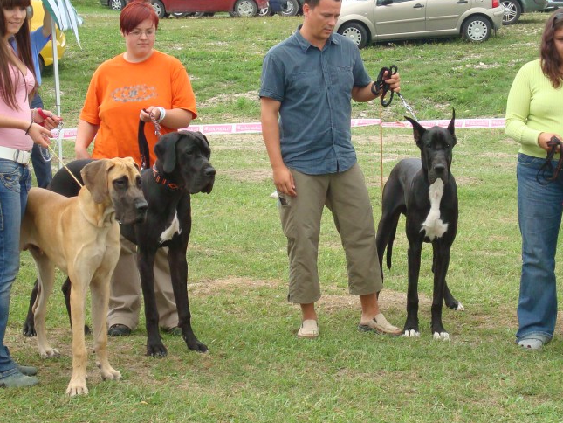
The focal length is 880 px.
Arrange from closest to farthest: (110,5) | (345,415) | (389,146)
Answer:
(345,415) < (389,146) < (110,5)

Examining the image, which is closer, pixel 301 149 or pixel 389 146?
pixel 301 149

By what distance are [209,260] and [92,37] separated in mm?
15165

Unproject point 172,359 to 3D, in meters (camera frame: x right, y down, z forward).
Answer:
(-0.63, 0.85, 5.12)

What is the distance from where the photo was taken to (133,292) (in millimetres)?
5731

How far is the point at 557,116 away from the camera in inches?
201

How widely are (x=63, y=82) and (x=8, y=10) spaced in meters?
13.9

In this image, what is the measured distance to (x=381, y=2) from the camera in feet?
61.3

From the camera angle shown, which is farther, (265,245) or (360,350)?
(265,245)

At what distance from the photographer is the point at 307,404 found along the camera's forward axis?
439cm

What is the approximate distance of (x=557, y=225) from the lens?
5.33m

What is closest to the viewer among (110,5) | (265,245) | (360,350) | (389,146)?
(360,350)

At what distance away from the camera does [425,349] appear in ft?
17.3

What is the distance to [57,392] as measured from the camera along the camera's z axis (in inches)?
178

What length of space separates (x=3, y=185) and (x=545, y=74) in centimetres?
309

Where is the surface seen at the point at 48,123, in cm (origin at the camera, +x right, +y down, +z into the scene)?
(-126, -48, 480)

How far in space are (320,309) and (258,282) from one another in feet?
2.72

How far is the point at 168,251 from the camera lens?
548 cm

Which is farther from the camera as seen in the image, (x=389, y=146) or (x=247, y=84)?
(x=247, y=84)

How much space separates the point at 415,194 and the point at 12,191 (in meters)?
2.40

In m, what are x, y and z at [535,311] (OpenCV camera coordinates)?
(1.55, 0.61, 5.34)

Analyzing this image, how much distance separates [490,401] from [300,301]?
1.51 metres

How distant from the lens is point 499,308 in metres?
6.15
